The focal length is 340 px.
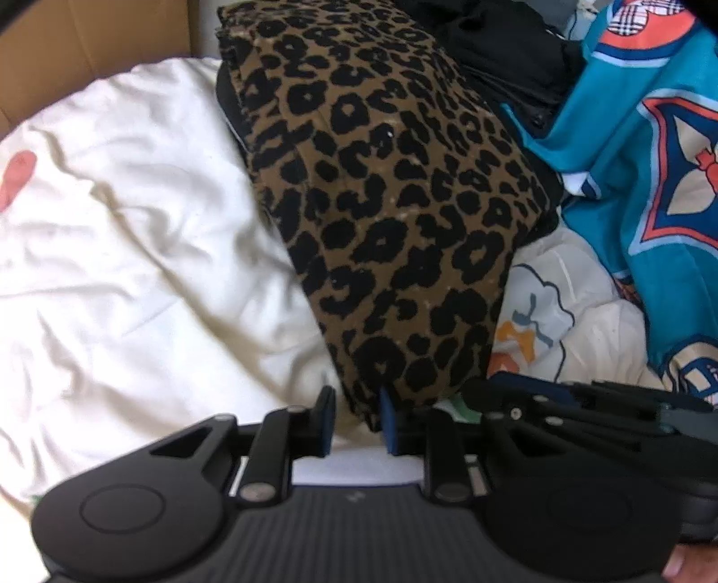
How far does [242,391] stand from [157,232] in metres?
0.108

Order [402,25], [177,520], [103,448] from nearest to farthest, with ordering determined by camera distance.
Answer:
[177,520]
[103,448]
[402,25]

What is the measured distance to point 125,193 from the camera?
0.554ft

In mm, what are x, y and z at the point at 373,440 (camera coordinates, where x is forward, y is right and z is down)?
(163, 7, 68)

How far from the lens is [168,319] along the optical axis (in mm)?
156

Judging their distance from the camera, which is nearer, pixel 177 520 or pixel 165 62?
pixel 177 520

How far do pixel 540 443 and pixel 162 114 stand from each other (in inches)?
11.94

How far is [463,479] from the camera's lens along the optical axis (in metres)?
0.062

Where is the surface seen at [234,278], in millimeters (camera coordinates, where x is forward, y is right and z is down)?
(173, -69, -17)

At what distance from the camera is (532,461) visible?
65 mm

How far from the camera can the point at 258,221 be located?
18.6cm

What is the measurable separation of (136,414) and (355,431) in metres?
0.114

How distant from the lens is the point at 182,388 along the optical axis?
0.481 ft

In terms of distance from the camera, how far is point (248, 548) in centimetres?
4.1

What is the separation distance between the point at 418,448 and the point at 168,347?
131 mm

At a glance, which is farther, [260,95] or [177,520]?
[260,95]

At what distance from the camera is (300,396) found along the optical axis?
0.530ft

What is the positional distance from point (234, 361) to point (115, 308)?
76 mm

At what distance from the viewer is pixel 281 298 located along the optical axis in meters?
0.175

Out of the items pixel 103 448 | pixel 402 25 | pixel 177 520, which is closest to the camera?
pixel 177 520

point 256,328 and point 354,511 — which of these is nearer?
point 354,511

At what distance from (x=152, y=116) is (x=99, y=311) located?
162 millimetres

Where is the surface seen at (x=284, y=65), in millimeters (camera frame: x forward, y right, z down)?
(144, -42, -135)
